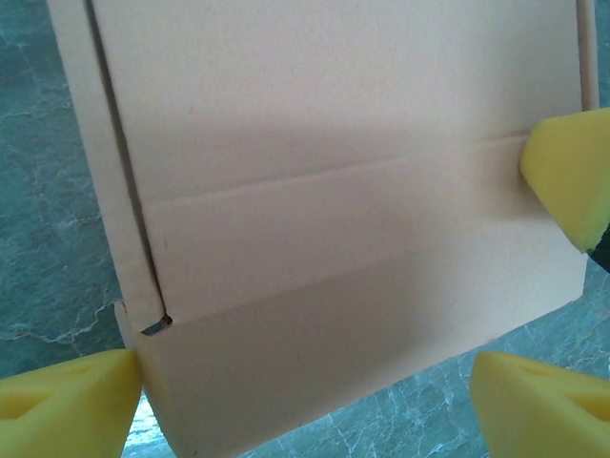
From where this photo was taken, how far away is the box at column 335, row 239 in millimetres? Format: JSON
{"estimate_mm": 94}
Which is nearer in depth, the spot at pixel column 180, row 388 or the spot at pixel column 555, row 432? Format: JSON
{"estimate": "spot at pixel column 555, row 432"}
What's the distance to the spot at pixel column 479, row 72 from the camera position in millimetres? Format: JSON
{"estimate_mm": 109}
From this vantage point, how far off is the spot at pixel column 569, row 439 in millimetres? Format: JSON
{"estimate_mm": 61}
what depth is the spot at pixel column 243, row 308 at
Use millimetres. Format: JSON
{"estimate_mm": 87}
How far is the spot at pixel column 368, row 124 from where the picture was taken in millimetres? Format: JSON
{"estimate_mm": 96}
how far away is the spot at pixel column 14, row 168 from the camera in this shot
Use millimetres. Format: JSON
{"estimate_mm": 99}
